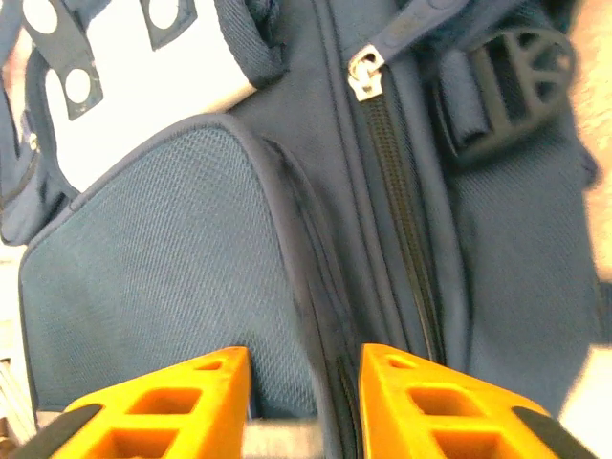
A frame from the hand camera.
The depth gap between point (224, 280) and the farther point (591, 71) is 2.3 cm.
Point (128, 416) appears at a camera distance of 6.1 cm.
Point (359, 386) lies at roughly 9.9 cm from the camera.
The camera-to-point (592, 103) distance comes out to 12.9 cm.
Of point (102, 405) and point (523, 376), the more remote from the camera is point (523, 376).
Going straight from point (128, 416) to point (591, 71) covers 16.6 cm.
